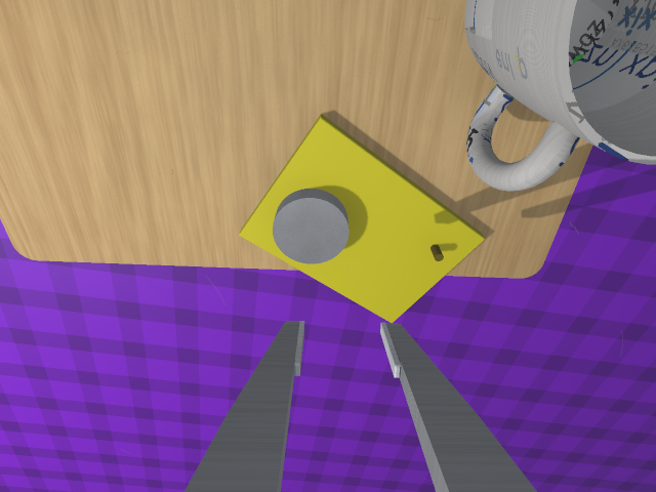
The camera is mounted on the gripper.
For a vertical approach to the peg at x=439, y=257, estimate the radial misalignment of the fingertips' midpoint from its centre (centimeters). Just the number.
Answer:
5.7
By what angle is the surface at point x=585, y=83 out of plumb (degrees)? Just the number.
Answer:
6
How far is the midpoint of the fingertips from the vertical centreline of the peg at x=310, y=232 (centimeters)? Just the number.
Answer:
1.7
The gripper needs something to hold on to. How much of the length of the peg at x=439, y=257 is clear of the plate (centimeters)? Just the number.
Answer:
1.0
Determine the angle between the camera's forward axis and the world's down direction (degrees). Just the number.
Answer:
32
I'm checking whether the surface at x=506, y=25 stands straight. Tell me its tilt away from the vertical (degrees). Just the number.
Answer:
2
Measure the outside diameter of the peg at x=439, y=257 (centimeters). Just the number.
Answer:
0.5
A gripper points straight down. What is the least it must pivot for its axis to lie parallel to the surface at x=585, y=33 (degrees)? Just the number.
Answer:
90
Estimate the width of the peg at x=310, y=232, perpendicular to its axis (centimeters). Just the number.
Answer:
4.1
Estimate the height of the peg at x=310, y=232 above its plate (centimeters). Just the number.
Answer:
1.2
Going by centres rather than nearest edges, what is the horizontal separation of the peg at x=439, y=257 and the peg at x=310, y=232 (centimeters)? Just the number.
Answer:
7.4
